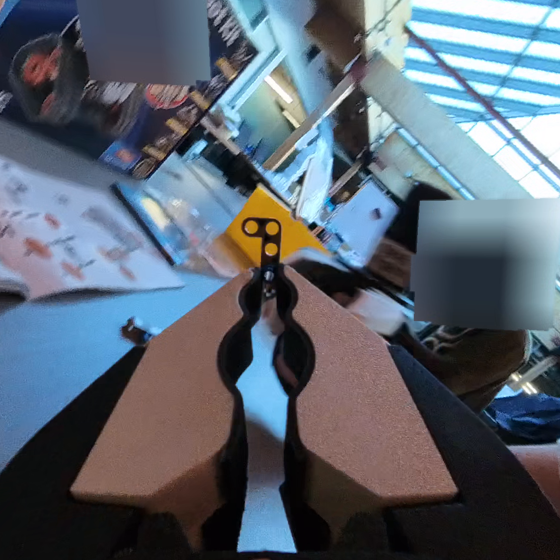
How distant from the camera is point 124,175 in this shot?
1.672 ft

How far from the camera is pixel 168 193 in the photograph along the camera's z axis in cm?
61.6

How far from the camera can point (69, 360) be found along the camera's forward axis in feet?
0.64

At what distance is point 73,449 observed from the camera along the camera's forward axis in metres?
0.07

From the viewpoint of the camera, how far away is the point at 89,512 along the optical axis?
2.32 inches

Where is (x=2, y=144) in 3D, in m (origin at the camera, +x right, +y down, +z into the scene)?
(-0.216, -0.102, 0.313)

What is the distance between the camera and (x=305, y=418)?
0.07 meters

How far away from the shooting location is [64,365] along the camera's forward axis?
19.0 centimetres

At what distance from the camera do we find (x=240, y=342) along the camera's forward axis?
0.10 metres

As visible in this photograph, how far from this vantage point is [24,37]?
313mm

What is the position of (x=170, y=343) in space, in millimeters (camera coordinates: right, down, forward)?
(-27, 16, 95)

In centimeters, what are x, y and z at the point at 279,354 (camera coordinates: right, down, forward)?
(-0.2, 5.9, 30.0)

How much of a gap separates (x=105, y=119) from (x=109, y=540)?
1.468 feet
